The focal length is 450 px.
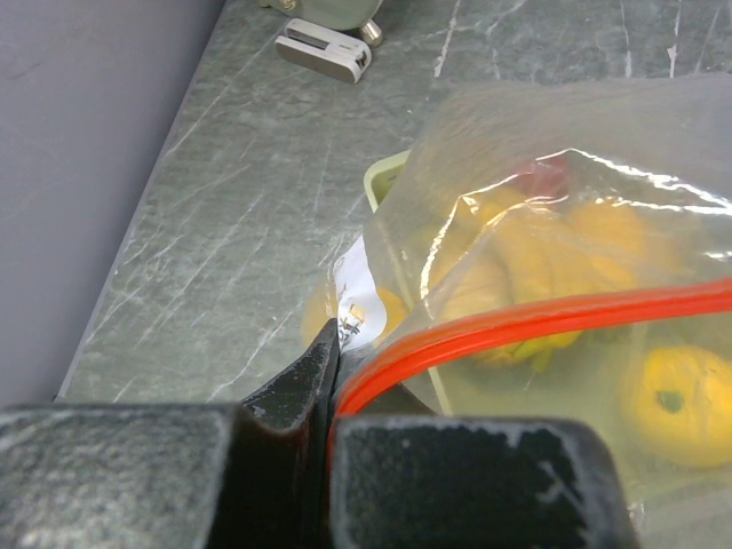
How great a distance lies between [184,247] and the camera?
456mm

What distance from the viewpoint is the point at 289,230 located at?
44.4 cm

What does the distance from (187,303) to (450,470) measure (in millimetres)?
445

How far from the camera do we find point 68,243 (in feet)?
1.433

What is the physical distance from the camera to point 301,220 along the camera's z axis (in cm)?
44.5

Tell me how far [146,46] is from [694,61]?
0.560m

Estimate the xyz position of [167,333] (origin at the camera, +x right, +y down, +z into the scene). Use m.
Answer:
(-0.191, 0.054, 0.432)

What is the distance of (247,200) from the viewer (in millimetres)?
461

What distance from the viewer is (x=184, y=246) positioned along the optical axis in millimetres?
457

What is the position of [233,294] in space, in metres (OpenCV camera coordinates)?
(-0.127, 0.016, 0.433)

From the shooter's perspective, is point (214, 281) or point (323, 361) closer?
point (323, 361)

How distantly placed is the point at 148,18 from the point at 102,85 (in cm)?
9.9

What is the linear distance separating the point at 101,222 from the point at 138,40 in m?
0.197

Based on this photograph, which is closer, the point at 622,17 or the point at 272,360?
the point at 272,360

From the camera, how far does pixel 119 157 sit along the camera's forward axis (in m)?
0.476

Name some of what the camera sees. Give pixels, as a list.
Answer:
- zipper (539, 319)

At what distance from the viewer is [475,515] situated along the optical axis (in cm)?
3.0

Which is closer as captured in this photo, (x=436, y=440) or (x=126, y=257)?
(x=436, y=440)
